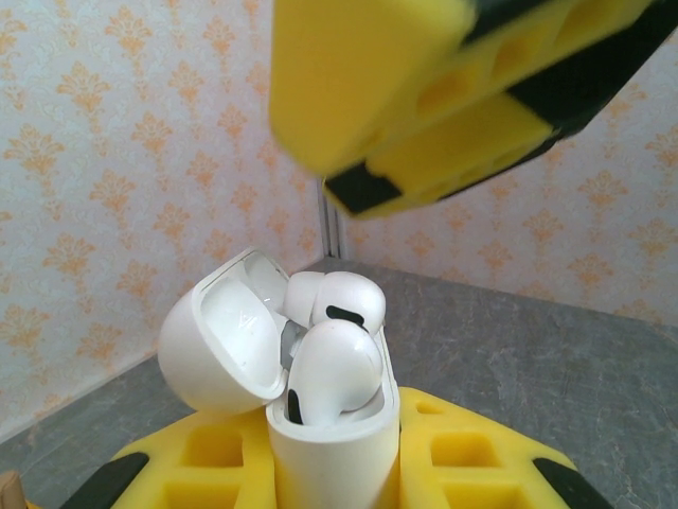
Roughly how far is pixel [302, 121] from the lid at pixel [229, 339] in the actual scene, in millimeters? Format: JSON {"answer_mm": 38}
what's the real distance pixel [264, 80] to pixel [35, 487]
Use millimeters. Format: JSON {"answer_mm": 627}
For pixel [157, 210] and the lid at pixel [229, 339], which is farther from the camera? Format: JSON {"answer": "pixel [157, 210]"}
Measure how much further back pixel [264, 80] is relative to pixel [663, 138]. Use millimeters. Format: JSON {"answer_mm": 183}
Would you say pixel [302, 121] sits under 30 millimetres away from the camera? Format: JSON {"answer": false}
Depth check: which is nearer the camera, pixel [326, 338] or pixel [35, 487]? Format: JSON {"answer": "pixel [326, 338]"}
